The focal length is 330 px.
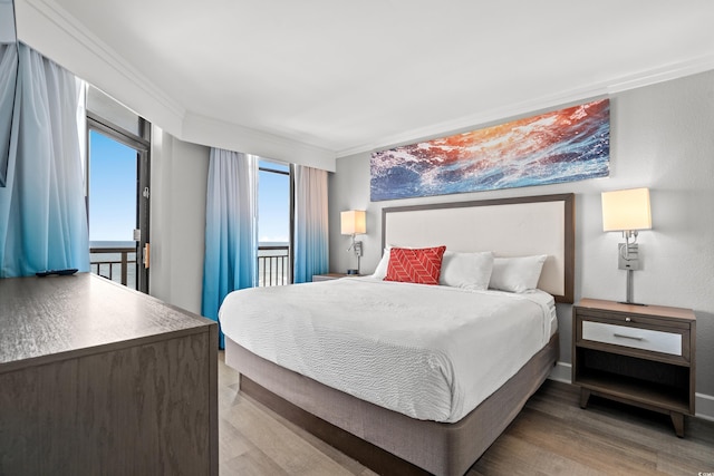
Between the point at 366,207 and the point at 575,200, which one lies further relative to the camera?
the point at 366,207

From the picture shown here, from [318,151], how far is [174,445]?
14.5ft

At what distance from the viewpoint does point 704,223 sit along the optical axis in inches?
92.2

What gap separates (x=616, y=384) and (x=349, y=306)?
204 centimetres

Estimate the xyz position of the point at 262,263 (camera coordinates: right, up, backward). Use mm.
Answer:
(-1501, -409, -5176)

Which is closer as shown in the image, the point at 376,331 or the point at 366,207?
the point at 376,331

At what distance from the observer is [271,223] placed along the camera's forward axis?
4961mm

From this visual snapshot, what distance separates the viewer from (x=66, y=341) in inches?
23.1

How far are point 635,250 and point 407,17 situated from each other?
7.91ft

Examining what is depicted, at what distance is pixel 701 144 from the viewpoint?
236 centimetres

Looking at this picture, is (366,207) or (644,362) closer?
(644,362)

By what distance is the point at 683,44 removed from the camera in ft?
7.22

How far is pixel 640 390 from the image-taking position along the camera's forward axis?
227 centimetres

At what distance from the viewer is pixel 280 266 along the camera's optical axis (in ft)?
17.4

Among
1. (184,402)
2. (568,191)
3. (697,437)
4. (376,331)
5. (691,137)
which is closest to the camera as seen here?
(184,402)

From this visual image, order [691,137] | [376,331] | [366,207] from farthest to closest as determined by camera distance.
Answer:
[366,207] > [691,137] > [376,331]

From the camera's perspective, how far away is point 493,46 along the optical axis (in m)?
2.23

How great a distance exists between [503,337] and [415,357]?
69cm

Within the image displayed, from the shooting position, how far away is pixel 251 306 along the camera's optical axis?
2.31m

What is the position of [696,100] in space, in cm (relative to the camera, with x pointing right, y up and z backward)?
(249, 101, -238)

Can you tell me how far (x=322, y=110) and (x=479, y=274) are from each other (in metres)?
2.26

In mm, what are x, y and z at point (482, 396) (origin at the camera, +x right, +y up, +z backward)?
(595, -751, -1540)

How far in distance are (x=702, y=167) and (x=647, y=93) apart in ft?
2.32
